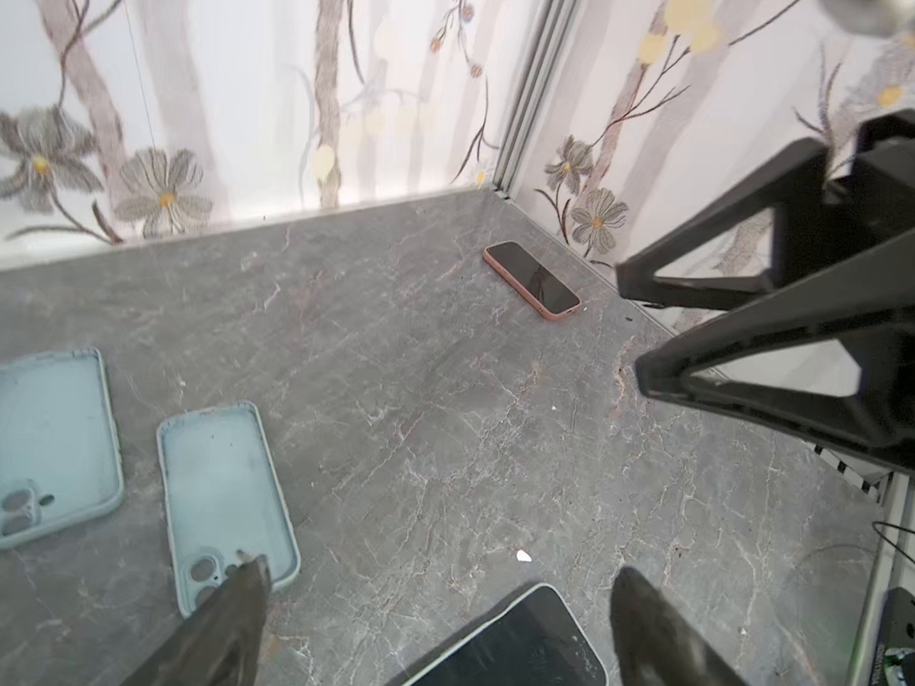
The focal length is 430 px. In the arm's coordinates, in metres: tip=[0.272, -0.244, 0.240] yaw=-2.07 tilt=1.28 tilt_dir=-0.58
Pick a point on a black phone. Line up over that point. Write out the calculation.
Black phone: pixel (521, 672)
Where the gripper would land: below the picture
Error right in the picture ≈ 0.124 m
Error up in the picture ≈ 0.030 m
Picture right, in the arm's axes = (cos(yaw), sin(yaw)) = (cos(-2.07), sin(-2.07)) = (-0.479, -0.878)
Picture up, in the arm's axes = (-sin(yaw), cos(yaw)) = (0.878, -0.479)
Move = error right × picture right + error up × picture up = 0.124 × (-0.479, -0.878) + 0.030 × (0.878, -0.479) = (-0.033, -0.123) m
New position = tip + move = (0.272, -0.244) + (-0.033, -0.123) = (0.239, -0.367) m
Distance to move = √((-0.033)² + (-0.123)²) = 0.127 m
Already lined up (within 0.02 m)? 0.127 ≥ 0.02, so no
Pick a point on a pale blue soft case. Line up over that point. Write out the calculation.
Pale blue soft case: pixel (47, 438)
Where the gripper would land: below the picture
Error right in the picture ≈ -0.231 m
Error up in the picture ≈ 0.153 m
Picture right, in the arm's axes = (cos(yaw), sin(yaw)) = (cos(-2.07), sin(-2.07)) = (-0.479, -0.878)
Picture up, in the arm's axes = (-sin(yaw), cos(yaw)) = (0.878, -0.479)
Move = error right × picture right + error up × picture up = -0.231 × (-0.479, -0.878) + 0.153 × (0.878, -0.479) = (0.245, 0.130) m
New position = tip + move = (0.272, -0.244) + (0.245, 0.130) = (0.517, -0.114) m
Distance to move = √(0.245² + 0.130²) = 0.277 m
Already lined up (within 0.02 m)? 0.277 ≥ 0.02, so no
